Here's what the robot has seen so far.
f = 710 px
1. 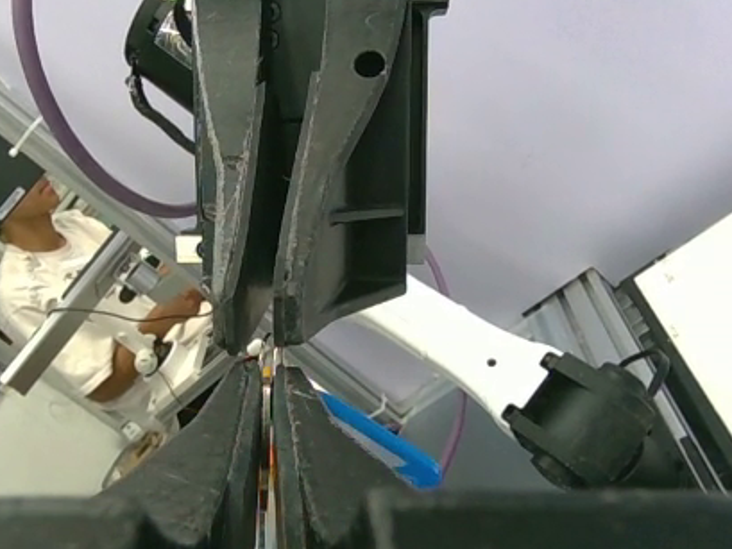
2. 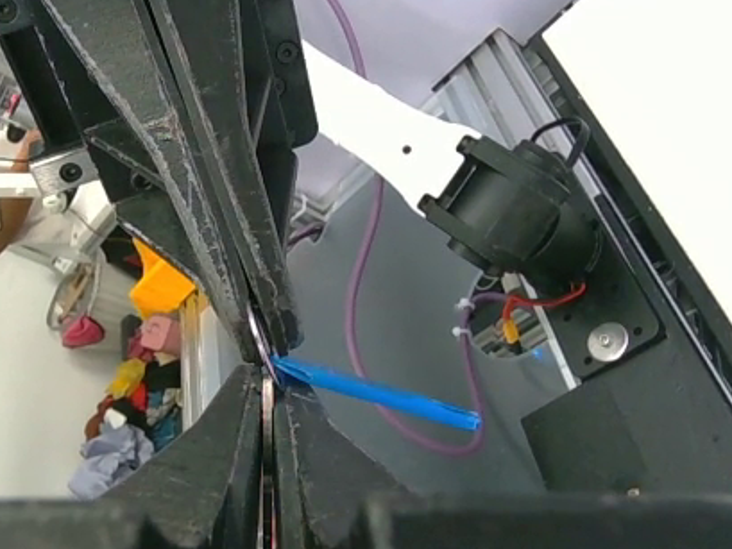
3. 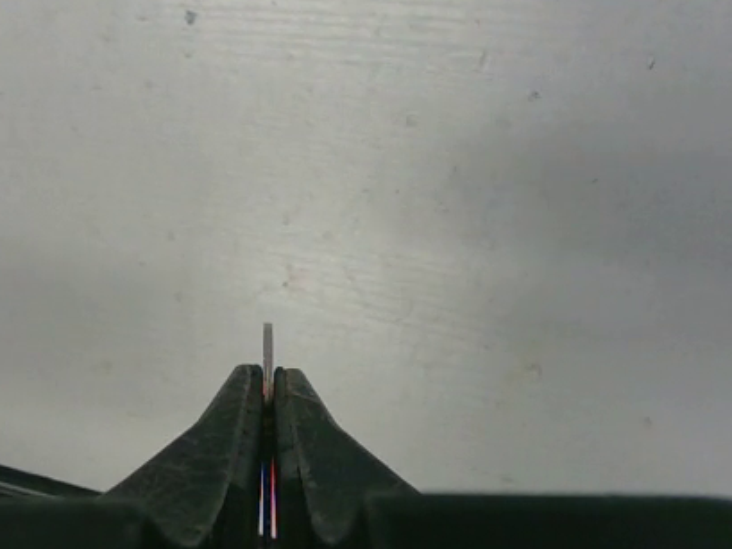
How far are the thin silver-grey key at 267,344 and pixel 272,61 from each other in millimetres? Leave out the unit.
113
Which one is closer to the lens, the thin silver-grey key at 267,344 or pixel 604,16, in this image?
pixel 604,16
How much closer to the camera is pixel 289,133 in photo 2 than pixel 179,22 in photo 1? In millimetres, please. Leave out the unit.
87
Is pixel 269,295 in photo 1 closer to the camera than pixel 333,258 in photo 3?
Yes
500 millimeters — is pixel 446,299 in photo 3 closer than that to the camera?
Yes
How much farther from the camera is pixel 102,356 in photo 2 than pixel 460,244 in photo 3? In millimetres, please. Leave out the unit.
2470
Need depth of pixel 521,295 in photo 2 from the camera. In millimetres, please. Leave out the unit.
593
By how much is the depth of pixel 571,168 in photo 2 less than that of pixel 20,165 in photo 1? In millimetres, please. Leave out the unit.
227
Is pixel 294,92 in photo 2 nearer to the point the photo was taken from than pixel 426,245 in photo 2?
Yes
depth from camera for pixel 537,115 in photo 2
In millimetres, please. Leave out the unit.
672
